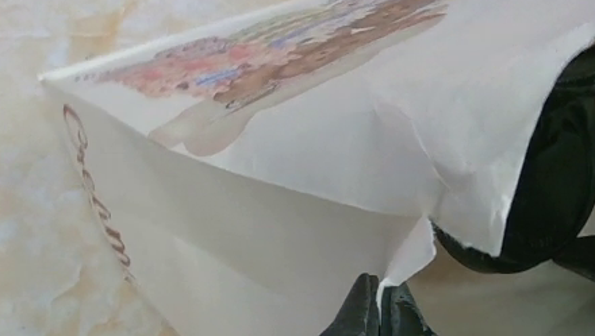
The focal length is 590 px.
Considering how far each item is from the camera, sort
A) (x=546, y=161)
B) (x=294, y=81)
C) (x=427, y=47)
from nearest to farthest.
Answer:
1. (x=427, y=47)
2. (x=294, y=81)
3. (x=546, y=161)

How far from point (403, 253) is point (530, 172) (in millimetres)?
115

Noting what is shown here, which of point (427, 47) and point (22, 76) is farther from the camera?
point (22, 76)

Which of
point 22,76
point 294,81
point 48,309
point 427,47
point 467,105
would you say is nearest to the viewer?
point 467,105

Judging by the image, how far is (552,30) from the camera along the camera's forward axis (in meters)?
0.116

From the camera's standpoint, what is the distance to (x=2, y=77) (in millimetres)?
402

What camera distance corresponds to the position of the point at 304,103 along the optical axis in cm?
15.4

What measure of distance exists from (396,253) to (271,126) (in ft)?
0.164

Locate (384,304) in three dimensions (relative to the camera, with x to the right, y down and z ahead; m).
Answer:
(0.019, 0.029, 0.123)

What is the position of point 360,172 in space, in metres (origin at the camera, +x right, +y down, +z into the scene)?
(0.015, 0.001, 0.134)

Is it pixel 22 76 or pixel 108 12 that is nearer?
pixel 22 76

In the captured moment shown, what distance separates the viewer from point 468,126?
0.115m

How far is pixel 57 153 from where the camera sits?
384mm

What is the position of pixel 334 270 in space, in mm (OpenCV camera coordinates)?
(10, 28, 157)

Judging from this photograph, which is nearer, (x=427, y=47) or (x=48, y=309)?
(x=427, y=47)

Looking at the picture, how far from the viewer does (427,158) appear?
0.121 m

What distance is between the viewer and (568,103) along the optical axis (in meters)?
0.214

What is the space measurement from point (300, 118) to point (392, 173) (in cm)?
3.5

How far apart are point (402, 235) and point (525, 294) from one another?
13.9 centimetres

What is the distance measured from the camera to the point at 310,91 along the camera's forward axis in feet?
0.514

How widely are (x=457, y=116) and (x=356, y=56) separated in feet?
0.162

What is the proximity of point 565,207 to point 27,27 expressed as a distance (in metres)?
0.363

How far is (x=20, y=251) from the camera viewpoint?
352 mm
